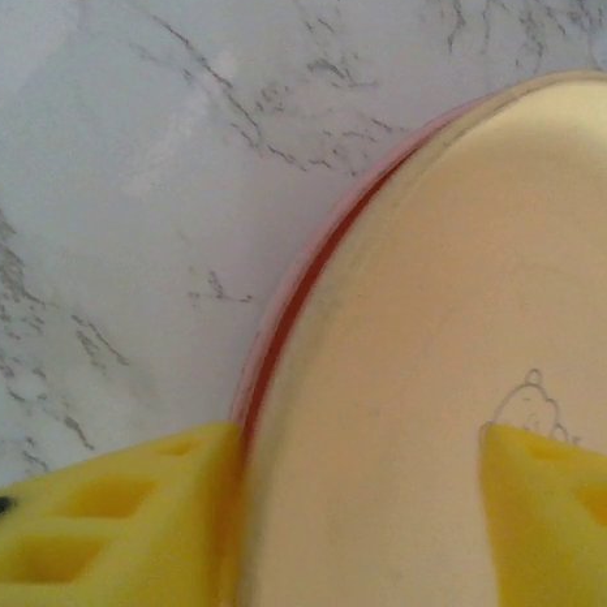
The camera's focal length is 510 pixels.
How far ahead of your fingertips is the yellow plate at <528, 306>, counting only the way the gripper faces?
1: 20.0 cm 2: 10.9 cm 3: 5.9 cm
3
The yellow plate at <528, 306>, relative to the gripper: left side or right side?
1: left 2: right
2
